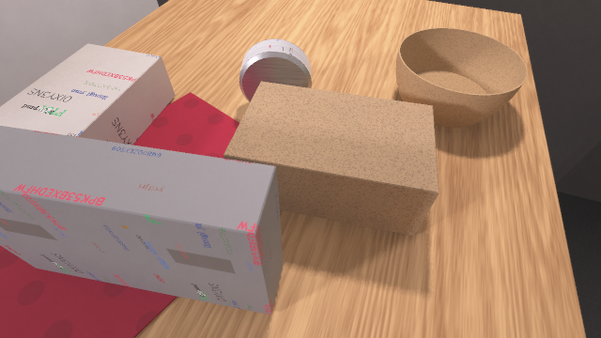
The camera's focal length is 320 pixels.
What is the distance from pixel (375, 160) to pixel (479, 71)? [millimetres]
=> 283mm
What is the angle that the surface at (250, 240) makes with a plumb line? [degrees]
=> 0 degrees
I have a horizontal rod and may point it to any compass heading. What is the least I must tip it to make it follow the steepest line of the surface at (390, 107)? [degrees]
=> 0 degrees
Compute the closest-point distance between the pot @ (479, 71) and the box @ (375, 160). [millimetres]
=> 47mm
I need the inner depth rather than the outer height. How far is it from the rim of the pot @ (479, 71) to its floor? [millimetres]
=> 55mm
